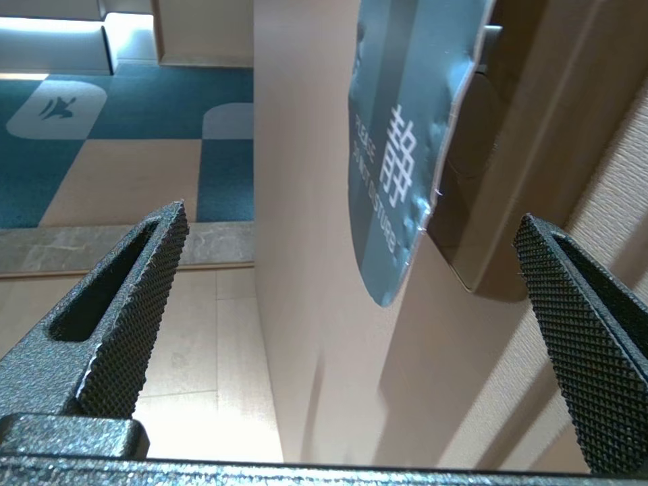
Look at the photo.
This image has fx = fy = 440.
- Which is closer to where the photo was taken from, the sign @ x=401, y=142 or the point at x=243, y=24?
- The sign @ x=401, y=142.
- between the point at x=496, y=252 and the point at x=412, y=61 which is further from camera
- The point at x=496, y=252.
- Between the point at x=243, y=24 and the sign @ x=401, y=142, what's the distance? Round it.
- Approx. 310 cm.
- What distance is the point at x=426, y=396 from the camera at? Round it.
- Approx. 25 cm.
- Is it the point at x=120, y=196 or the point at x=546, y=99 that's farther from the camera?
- The point at x=120, y=196.
